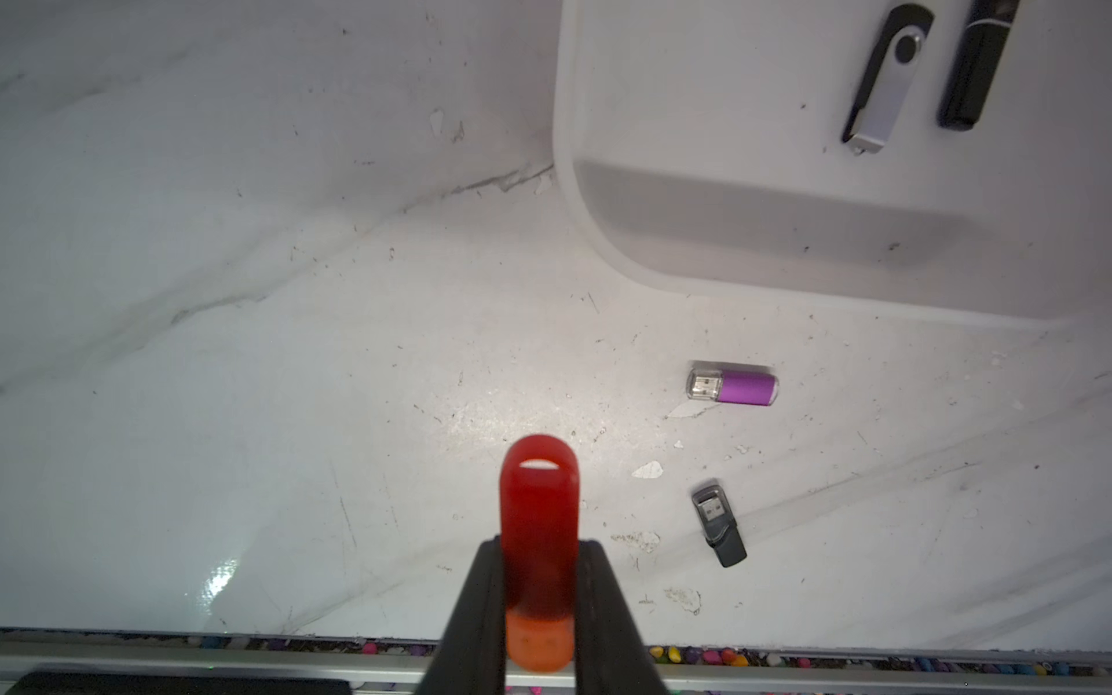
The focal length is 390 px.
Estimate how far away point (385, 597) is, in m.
0.246
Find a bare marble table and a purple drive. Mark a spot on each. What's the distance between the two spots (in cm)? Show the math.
Bare marble table: at (241, 361), depth ≈ 20.3 cm
Purple drive: at (747, 389), depth ≈ 21.8 cm
Difference across the image ≈ 27.1 cm
Depth difference = 21.8 - 20.3 = 1.5 cm
Total distance = √(difference across the image² + depth difference²) = √(27.1² + 1.5²) = 27.1 cm
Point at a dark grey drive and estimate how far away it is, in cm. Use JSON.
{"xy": [722, 529], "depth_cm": 23.9}
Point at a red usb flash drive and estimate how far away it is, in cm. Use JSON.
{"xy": [537, 512], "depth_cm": 8.1}
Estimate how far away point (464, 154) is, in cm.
18.6
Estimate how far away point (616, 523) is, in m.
0.243
